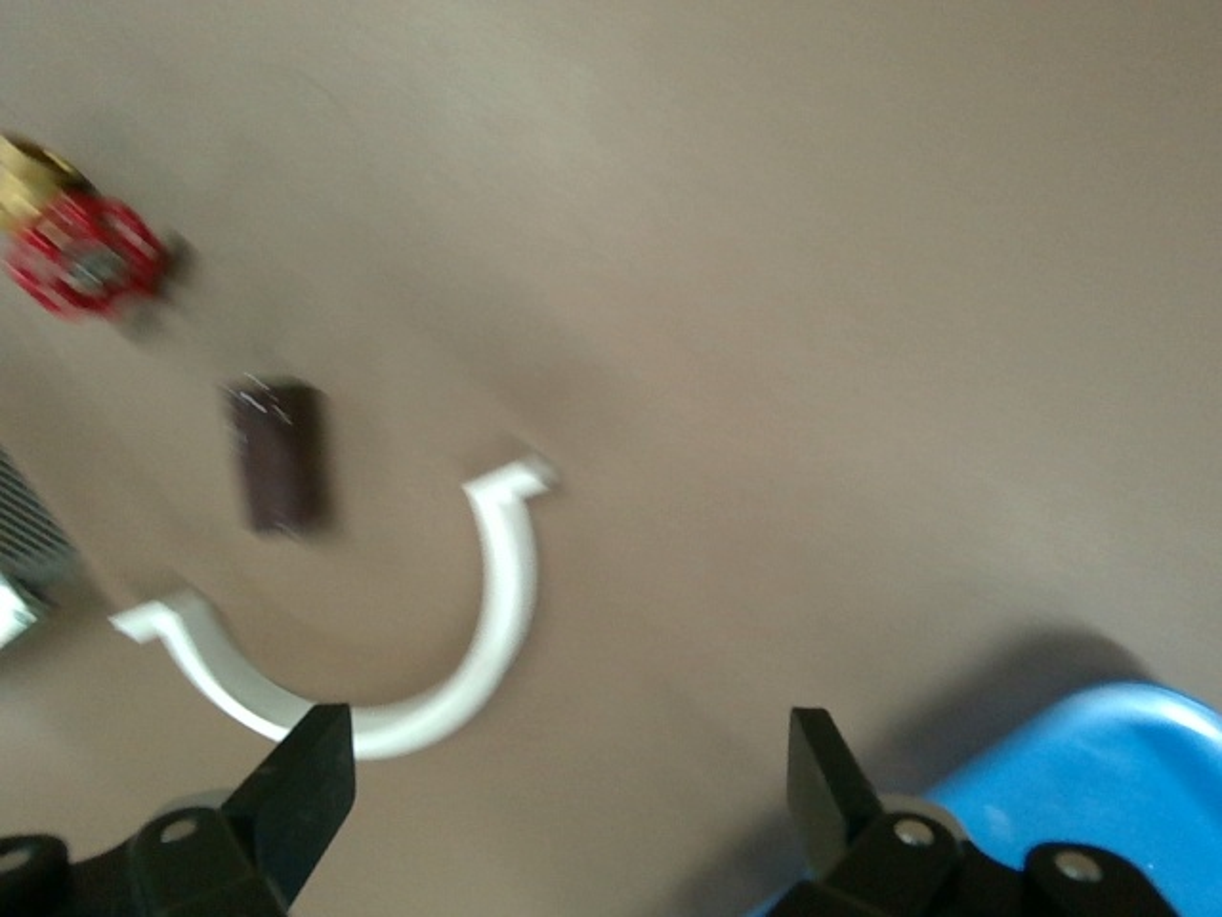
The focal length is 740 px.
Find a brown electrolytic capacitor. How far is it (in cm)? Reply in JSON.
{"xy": [277, 415], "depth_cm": 29.9}
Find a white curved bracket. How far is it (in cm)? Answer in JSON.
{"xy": [184, 621], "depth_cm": 31.8}
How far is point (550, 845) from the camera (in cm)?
33.1
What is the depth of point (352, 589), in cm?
32.4
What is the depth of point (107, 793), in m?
0.358
